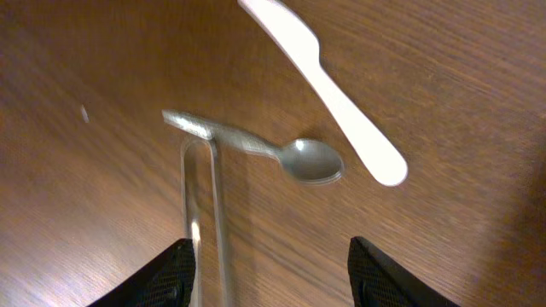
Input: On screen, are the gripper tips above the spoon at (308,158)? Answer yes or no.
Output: No
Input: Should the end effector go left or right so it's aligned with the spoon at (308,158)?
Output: Right
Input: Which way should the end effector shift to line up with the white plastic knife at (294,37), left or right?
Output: Right
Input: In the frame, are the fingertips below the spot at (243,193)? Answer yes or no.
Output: Yes
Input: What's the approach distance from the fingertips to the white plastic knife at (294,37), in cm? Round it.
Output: 15cm
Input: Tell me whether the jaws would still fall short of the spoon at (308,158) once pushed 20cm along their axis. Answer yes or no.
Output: No
